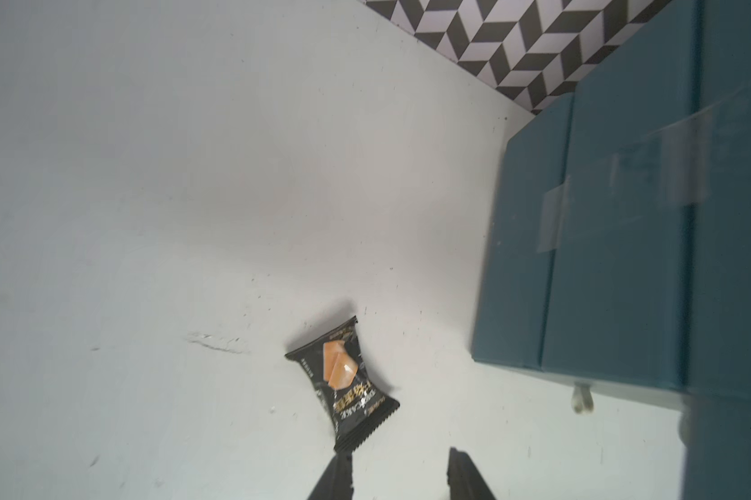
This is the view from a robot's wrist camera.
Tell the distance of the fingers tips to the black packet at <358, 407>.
About 14.0 cm.
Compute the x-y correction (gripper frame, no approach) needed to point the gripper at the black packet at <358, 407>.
1.7 cm to the left / 9.4 cm down.
